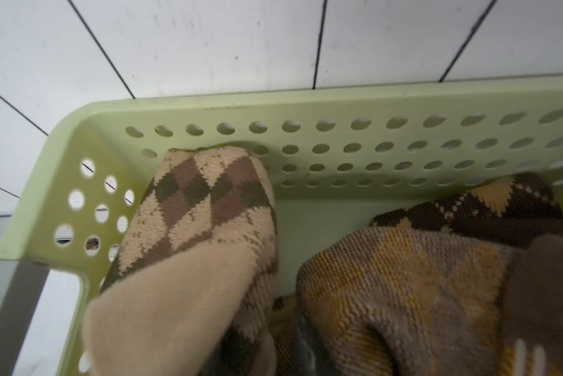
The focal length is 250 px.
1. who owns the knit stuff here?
Can't tell who owns it from the photo.
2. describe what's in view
A light green plastic basket with round and oval holes holds several patterned knit items, likely socks, in beige, brown and dark tones, against a white surface with dark lines.
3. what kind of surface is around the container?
It's a white surface with thin dark lines running across it.
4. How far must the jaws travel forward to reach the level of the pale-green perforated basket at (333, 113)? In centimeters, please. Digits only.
4.5
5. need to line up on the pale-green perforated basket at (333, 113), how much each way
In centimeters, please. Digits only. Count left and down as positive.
(-3.2, -6.8)
